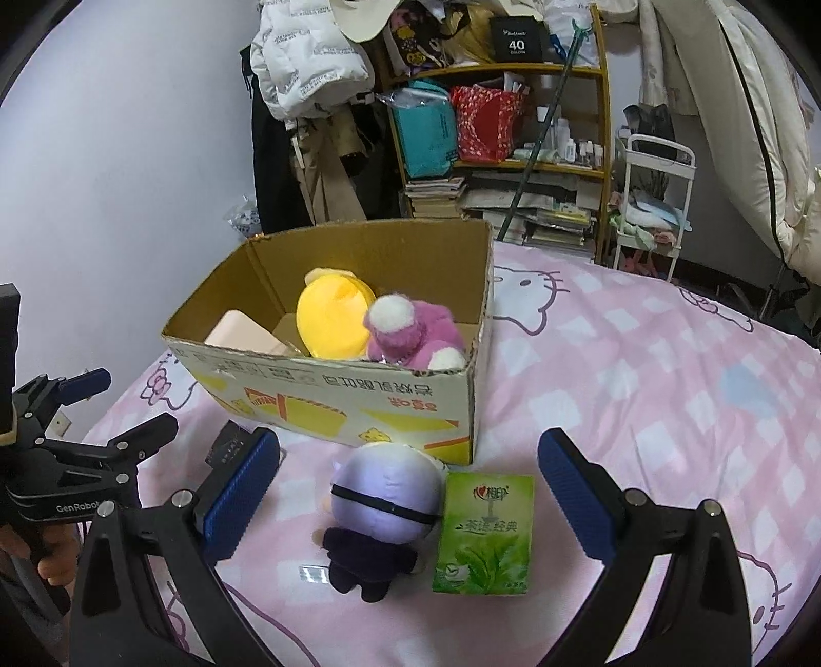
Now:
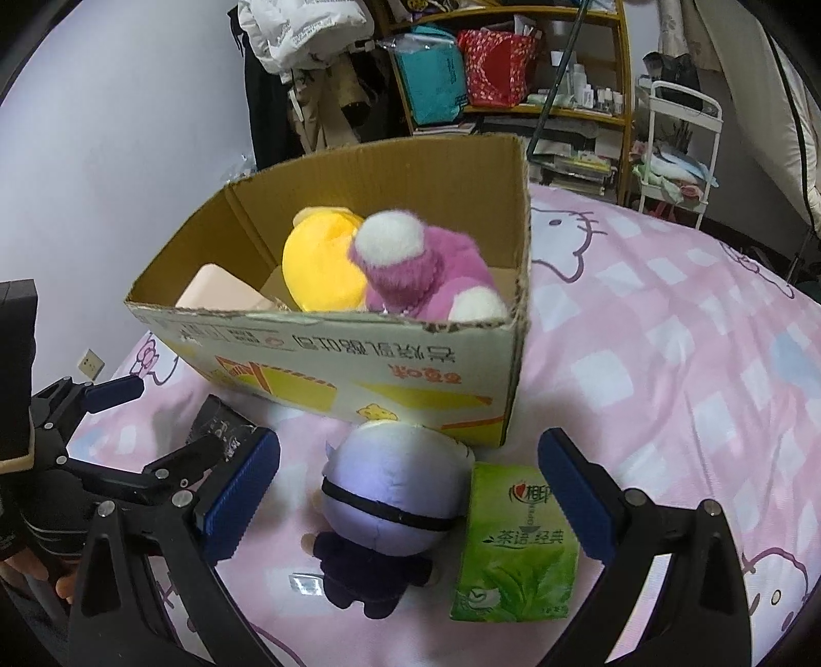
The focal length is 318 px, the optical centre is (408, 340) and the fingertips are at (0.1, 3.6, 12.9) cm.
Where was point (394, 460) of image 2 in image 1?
[390, 467]
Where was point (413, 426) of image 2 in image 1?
[403, 445]
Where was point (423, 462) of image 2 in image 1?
[411, 469]
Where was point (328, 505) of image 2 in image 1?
[335, 504]
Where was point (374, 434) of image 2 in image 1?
[374, 450]
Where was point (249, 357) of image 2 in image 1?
[278, 389]
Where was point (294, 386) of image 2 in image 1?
[311, 414]
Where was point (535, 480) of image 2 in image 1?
[494, 483]
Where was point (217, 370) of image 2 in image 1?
[241, 399]
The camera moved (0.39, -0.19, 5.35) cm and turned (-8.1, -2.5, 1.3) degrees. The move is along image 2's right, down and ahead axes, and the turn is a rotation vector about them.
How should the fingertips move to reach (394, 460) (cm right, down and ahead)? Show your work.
In image 1: (390, 467)
Lens distortion: too large to triangulate
Depth by eye ≈ 12.7 cm
Right of the camera ≈ -0.6 cm
Down from the camera ≈ 5.0 cm
From the fingertips = (right, down, depth) - fingertips = (-0.6, 5.0, 12.7) - (0.1, 3.6, 12.9) = (-0.7, 1.4, -0.2) cm
Between the fingers? maybe
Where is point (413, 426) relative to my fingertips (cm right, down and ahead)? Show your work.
In image 1: (403, 445)
Lens distortion: too large to triangulate
Depth by eye ≈ 14.9 cm
Right of the camera = (x - centre x) * depth / focal length = (413 - 408) * 14.9 / 318 = 0.2 cm
Down from the camera = (y - centre y) * depth / focal length = (426 - 340) * 14.9 / 318 = 4.0 cm
From the fingertips = (right, down, depth) - fingertips = (0.2, 4.0, 14.9) - (0.1, 3.6, 12.9) = (0.1, 0.4, 2.0) cm
Between the fingers? no
